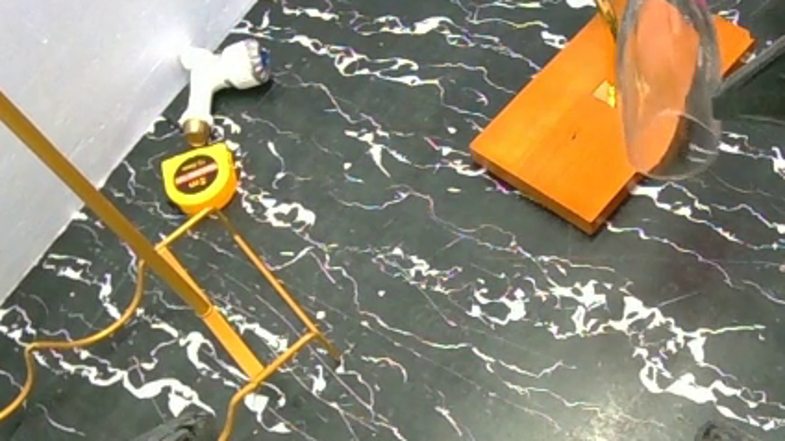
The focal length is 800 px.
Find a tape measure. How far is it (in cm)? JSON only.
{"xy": [197, 173], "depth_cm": 66.0}
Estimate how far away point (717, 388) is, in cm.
53.3
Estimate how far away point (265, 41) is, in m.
0.737
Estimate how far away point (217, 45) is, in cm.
74.5
